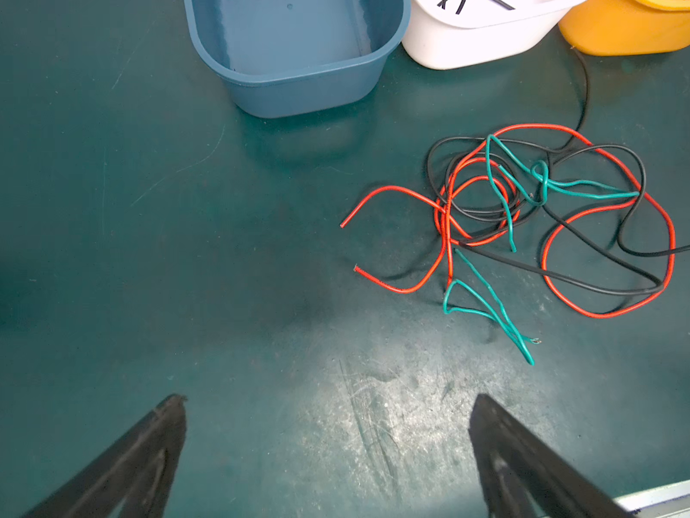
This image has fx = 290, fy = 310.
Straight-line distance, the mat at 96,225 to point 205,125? As the crow flies, the mat at 96,225 to point 205,125 is 124 mm.
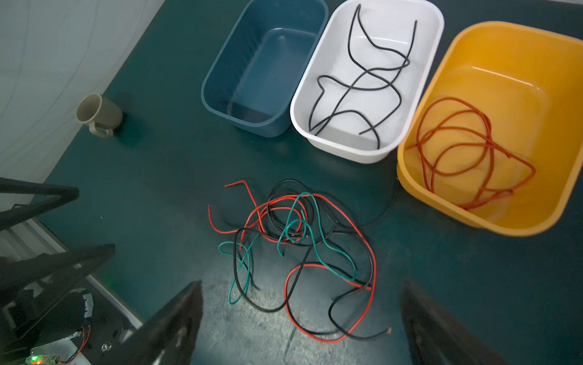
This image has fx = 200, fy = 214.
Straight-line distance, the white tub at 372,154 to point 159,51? As the crow flies, the white tub at 372,154 to point 159,51 is 566 mm.
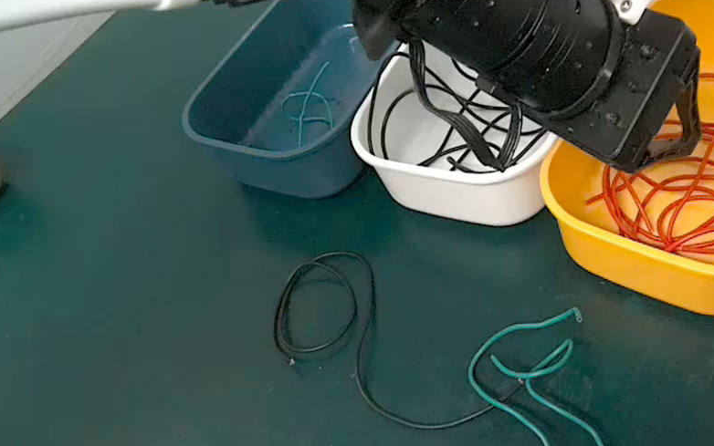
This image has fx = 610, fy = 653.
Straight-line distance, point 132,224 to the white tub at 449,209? As the crow flies, point 132,224 to the white tub at 449,209 is 309 mm.
